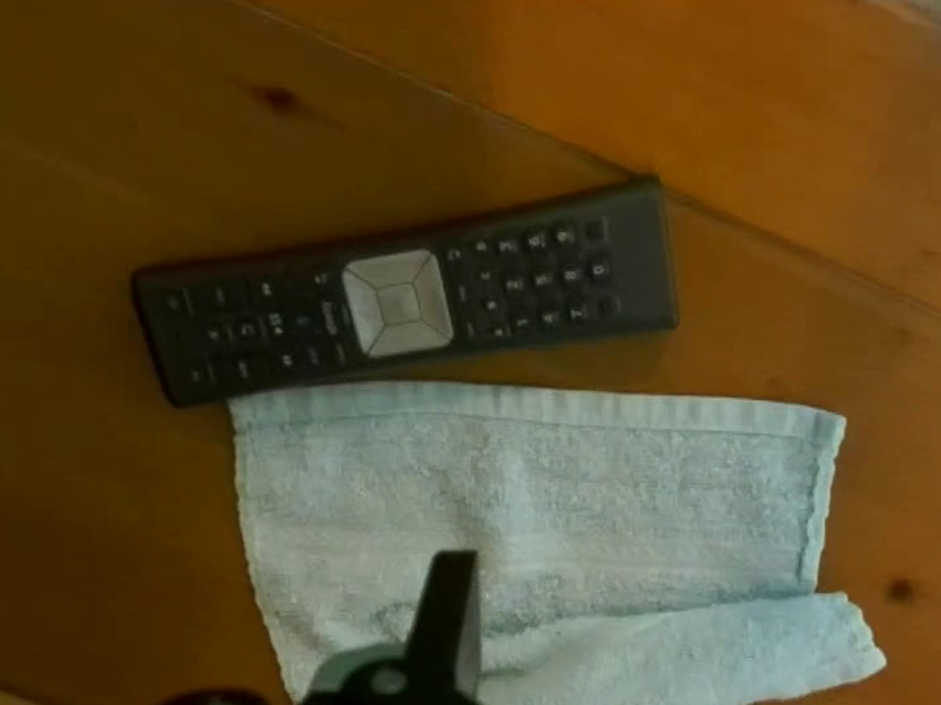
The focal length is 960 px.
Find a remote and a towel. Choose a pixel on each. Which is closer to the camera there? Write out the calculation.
Remote: pixel (528, 279), depth ≈ 32.5 cm
Towel: pixel (568, 533), depth ≈ 38.3 cm
Compare the depths: 32.5 < 38.3
Closer to the camera: remote
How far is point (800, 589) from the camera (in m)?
0.389
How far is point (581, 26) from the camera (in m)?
0.321
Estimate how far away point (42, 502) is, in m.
0.391
